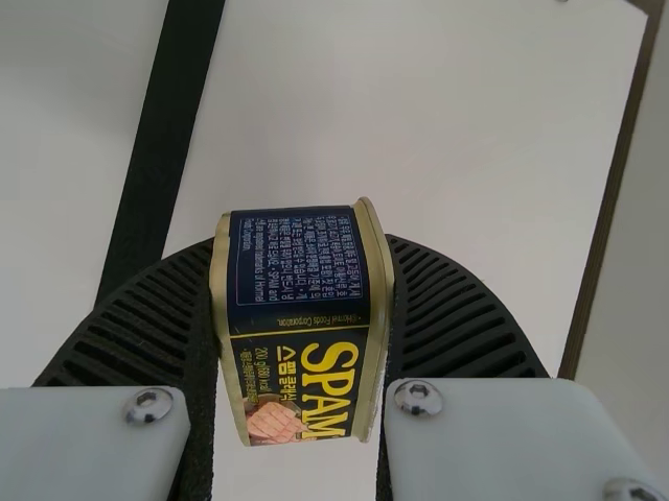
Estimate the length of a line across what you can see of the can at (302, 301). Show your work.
Actual size ≈ 7.2 cm
Opposite edges: (294, 208), (316, 439)
Apparent size = √((316 - 294)² + (439 - 208)²) = 232 px
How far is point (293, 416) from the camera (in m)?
0.12
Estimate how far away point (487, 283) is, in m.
0.27
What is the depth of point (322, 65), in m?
0.21
